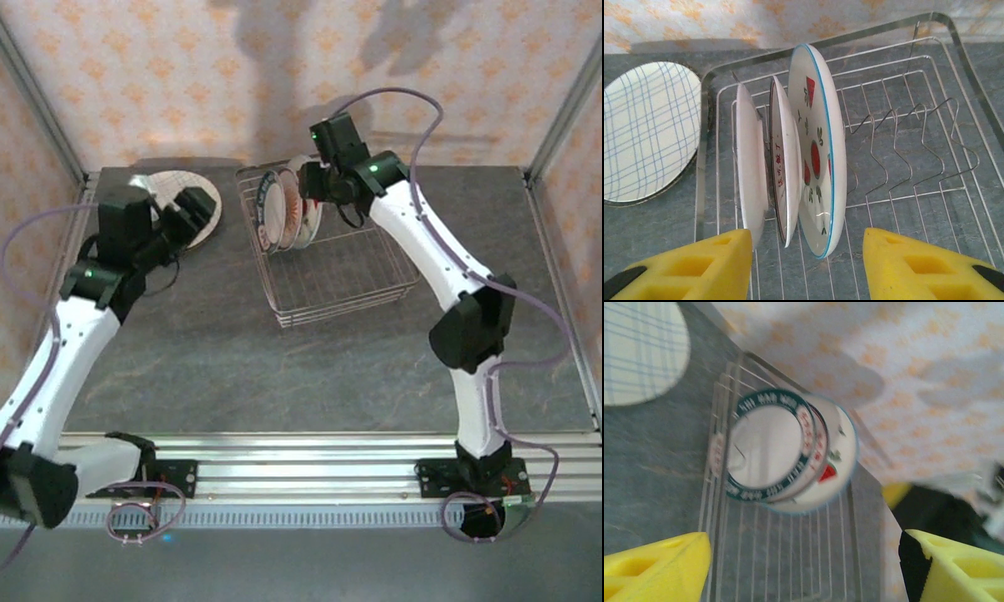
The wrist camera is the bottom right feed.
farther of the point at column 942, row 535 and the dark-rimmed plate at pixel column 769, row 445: The dark-rimmed plate at pixel column 769, row 445.
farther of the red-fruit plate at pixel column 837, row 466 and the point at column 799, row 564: The point at column 799, row 564.
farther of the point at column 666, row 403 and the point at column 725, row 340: The point at column 725, row 340.
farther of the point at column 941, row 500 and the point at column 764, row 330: The point at column 764, row 330.
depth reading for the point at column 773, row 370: 16 inches.
